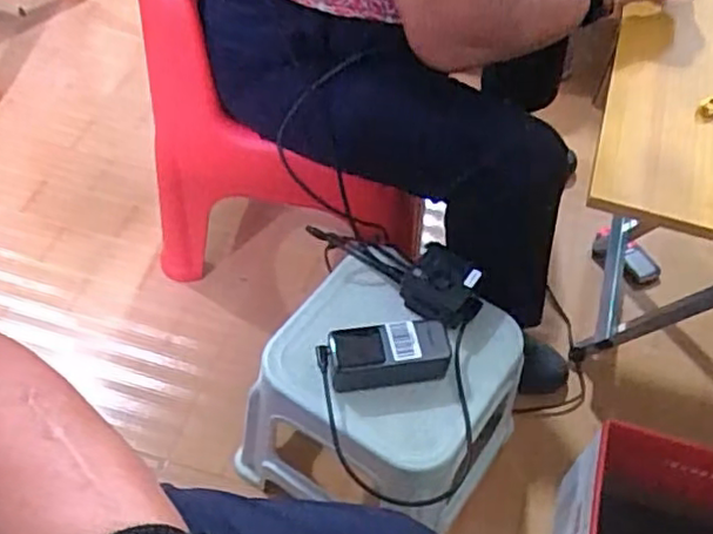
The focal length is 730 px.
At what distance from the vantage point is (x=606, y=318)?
123.6cm

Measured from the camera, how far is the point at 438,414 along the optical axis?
2.645ft

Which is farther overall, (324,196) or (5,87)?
(5,87)

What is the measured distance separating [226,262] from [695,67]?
2.629ft

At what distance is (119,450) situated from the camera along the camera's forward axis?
29.8 centimetres

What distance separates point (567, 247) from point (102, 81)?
103.5cm

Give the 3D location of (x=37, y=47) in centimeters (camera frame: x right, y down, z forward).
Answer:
(-68.3, -46.2, 167.6)

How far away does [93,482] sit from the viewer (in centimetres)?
27.8

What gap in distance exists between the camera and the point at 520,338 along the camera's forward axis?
88.7 centimetres

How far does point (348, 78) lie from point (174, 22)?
0.32 meters

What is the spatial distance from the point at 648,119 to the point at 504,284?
29.2 centimetres

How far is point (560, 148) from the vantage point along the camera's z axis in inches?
34.11

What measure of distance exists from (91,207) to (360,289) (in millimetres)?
676

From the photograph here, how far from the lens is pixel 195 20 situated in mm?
1020

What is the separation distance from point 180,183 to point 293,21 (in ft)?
1.35

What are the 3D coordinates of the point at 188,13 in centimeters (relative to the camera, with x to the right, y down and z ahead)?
(-22.0, -33.0, 102.3)

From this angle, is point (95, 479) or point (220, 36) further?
point (220, 36)

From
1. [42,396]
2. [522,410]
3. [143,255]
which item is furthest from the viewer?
[143,255]

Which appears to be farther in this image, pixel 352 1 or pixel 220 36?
pixel 220 36

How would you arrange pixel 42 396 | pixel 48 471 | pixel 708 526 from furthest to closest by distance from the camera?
pixel 708 526 > pixel 42 396 > pixel 48 471

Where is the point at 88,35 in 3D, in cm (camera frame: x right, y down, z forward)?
(-58.6, -50.0, 171.4)

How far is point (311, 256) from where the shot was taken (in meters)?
1.28

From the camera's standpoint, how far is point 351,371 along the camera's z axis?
31.72 inches
